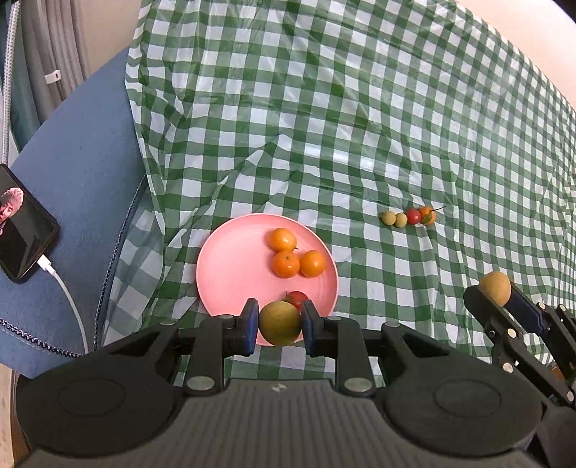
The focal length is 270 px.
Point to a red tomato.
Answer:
[298,298]

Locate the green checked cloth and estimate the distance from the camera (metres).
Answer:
(324,126), 0.526 metres

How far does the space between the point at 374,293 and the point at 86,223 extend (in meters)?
0.41

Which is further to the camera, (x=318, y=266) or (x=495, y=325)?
(x=318, y=266)

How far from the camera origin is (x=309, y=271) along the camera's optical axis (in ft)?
1.23

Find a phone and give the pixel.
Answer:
(22, 230)

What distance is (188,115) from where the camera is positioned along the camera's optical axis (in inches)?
17.97

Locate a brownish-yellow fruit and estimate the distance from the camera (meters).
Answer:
[495,287], 0.133 meters

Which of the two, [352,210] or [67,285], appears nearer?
[67,285]

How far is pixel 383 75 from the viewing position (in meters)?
0.48

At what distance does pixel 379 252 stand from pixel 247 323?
38.7cm

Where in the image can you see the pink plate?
[227,274]

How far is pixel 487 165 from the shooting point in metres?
0.54

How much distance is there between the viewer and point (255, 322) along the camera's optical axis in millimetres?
115

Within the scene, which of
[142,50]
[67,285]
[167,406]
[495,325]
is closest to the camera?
[167,406]

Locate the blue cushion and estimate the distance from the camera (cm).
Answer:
[83, 151], 25.2 cm

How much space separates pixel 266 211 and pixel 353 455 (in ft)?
1.35

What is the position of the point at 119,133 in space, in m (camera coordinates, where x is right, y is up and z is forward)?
(-0.221, 0.145, 0.296)

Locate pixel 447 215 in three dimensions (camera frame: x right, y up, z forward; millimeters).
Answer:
(381, 57, 525)

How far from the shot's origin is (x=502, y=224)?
0.52 metres

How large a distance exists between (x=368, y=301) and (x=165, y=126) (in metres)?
0.44

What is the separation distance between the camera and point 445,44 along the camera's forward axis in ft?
1.40

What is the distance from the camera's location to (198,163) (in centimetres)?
44.9
